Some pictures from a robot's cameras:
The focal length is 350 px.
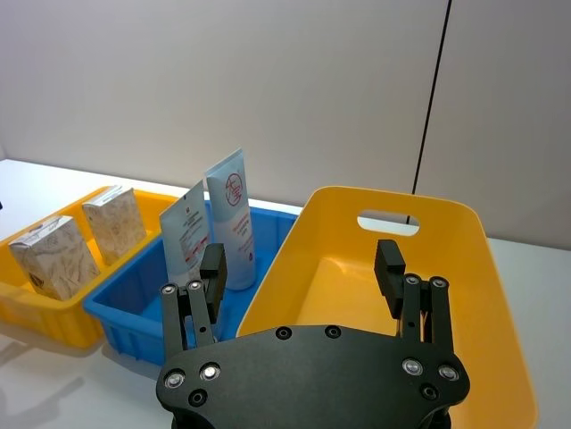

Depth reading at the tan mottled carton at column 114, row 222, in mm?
465

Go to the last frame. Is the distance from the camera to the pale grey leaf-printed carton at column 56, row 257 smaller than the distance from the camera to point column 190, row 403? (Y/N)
N

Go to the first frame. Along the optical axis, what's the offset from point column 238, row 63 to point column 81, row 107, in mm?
148

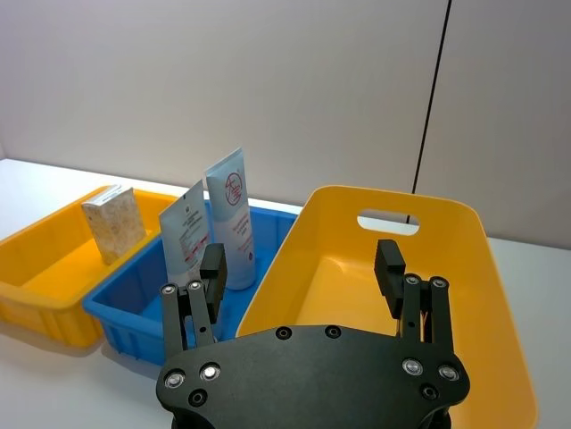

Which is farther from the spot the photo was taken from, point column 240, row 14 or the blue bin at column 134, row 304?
point column 240, row 14

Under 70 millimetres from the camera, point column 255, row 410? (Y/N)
N

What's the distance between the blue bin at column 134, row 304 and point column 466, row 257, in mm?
384

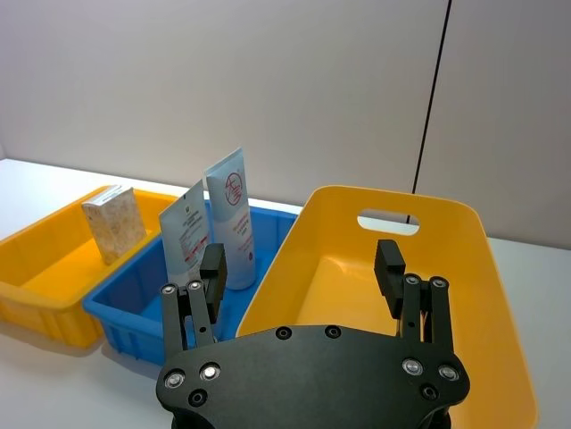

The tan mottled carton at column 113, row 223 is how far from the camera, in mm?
464

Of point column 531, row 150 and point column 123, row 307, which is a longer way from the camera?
point column 531, row 150

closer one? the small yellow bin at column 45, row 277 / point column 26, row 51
small yellow bin at column 45, row 277

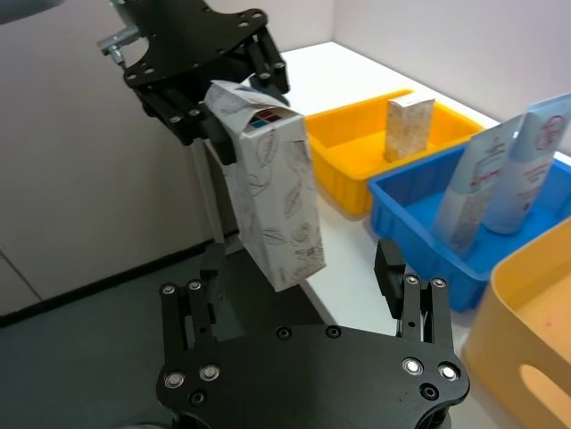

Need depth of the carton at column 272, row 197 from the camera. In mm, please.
170

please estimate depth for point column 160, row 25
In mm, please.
213

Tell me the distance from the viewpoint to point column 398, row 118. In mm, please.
512

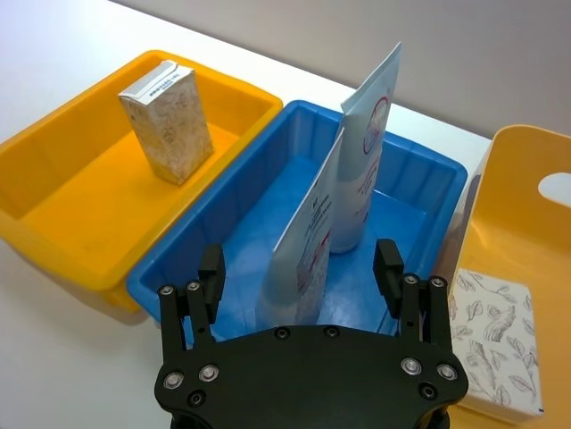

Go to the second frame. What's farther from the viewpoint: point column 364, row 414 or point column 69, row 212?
point column 69, row 212

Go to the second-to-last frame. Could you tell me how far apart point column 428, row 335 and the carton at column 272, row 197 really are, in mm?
90

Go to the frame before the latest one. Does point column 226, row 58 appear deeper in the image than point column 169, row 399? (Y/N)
Y

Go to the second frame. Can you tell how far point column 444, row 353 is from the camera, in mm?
112

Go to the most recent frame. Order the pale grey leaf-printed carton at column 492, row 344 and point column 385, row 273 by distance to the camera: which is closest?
point column 385, row 273

